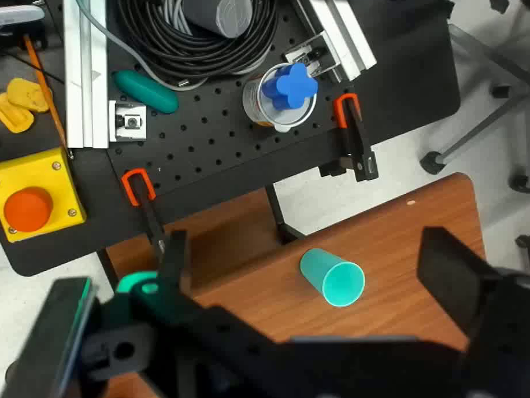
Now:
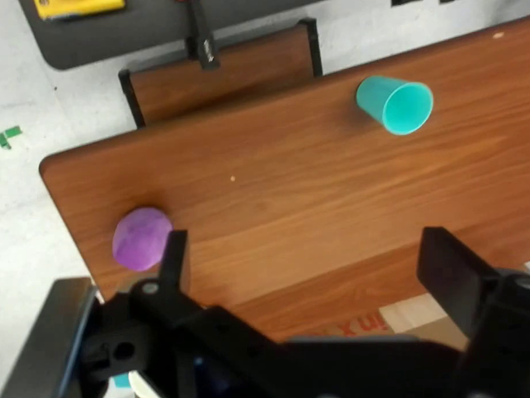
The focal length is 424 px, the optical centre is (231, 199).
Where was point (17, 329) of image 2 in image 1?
out of view
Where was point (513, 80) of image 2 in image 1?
hidden
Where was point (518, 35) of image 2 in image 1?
[427, 200]
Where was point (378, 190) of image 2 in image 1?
hidden
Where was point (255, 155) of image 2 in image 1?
hidden
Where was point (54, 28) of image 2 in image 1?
[22, 241]
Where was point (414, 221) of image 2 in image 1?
hidden
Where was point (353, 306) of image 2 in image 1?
out of view
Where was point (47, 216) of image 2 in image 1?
hidden
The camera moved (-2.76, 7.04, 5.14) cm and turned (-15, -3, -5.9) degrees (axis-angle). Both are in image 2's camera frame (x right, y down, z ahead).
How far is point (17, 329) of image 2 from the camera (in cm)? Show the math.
Same point in image 1: out of view, so can't triangulate
Depth ≈ 141.7 cm
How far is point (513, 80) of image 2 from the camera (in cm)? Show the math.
Same point in image 1: hidden, so can't triangulate
Depth ≈ 48.3 cm
